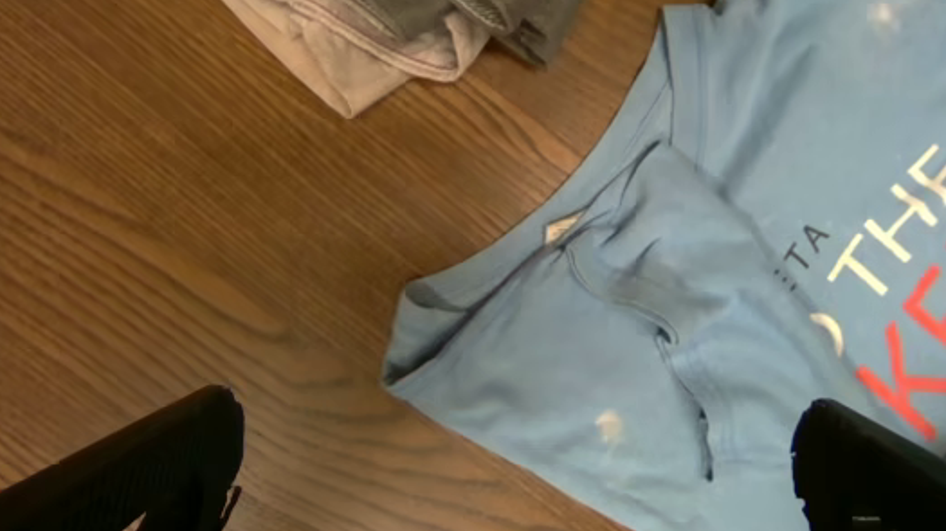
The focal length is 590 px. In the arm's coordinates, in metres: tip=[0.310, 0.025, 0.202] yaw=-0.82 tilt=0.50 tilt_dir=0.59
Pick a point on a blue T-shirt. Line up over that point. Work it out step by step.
Blue T-shirt: pixel (811, 238)
Going straight down, the gripper lands at: (485, 294)
Error right in the picture ≈ 0.176 m
Error up in the picture ≈ 0.030 m
Picture right, in the arm's axes = (cos(yaw), sin(yaw)) = (cos(-0.82), sin(-0.82)) = (0.682, -0.731)
Picture up, in the arm's axes = (-sin(yaw), cos(yaw)) = (0.731, 0.682)
Move = error right × picture right + error up × picture up = 0.176 × (0.682, -0.731) + 0.030 × (0.731, 0.682) = (0.142, -0.108) m
New position = tip + move = (0.310, 0.025) + (0.142, -0.108) = (0.452, -0.083) m
Distance to move = √(0.142² + (-0.108)²) = 0.178 m
Lined up to begin with (within 0.02 m)? 0.178 ≥ 0.02, so no
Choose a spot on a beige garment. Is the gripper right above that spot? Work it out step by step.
Beige garment: pixel (327, 40)
Going straight down, the gripper lands at: (485, 294)
Error right in the picture ≈ -0.076 m
Error up in the picture ≈ 0.122 m
Picture right, in the arm's axes = (cos(yaw), sin(yaw)) = (cos(-0.82), sin(-0.82)) = (0.682, -0.731)
Picture up, in the arm's axes = (-sin(yaw), cos(yaw)) = (0.731, 0.682)
Move = error right × picture right + error up × picture up = -0.076 × (0.682, -0.731) + 0.122 × (0.731, 0.682) = (0.037, 0.139) m
New position = tip + move = (0.310, 0.025) + (0.037, 0.139) = (0.347, 0.164) m
Distance to move = √(0.037² + 0.139²) = 0.144 m
Lined up (within 0.02 m)? 0.144 ≥ 0.02, so no
